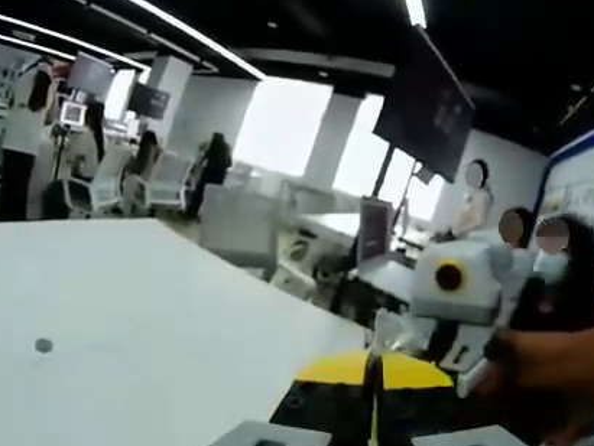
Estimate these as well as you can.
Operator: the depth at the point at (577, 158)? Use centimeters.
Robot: The point at (577, 158) sits about 228.8 cm away.
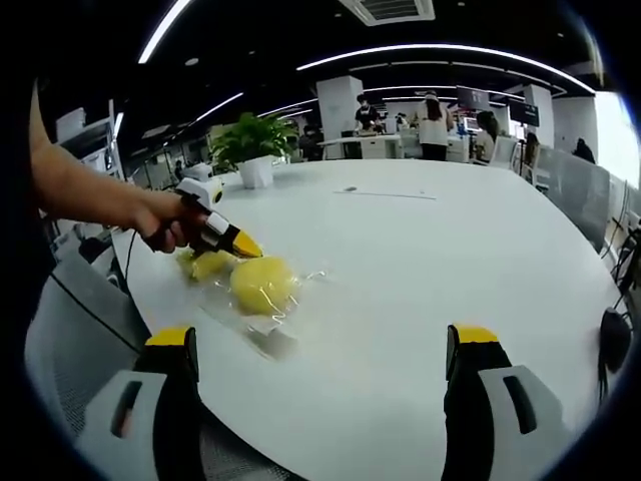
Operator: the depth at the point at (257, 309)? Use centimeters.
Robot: The point at (257, 309) sits about 23.3 cm away.
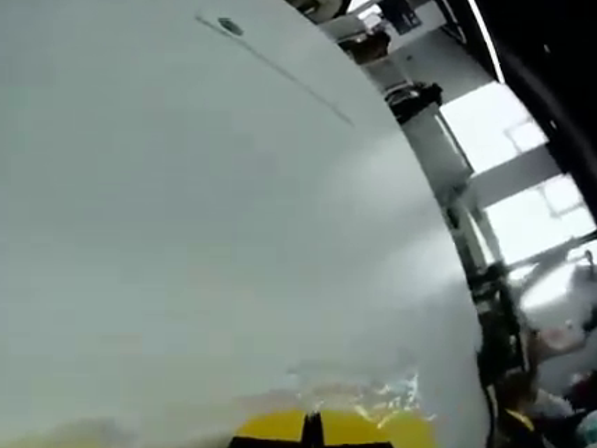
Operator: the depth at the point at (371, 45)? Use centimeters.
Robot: The point at (371, 45) sits about 262.9 cm away.
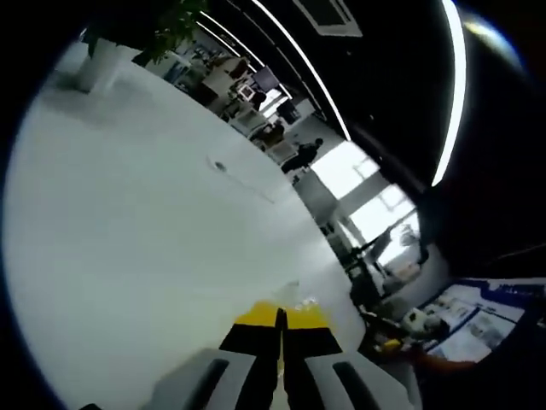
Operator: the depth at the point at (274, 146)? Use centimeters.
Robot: The point at (274, 146) sits about 278.7 cm away.
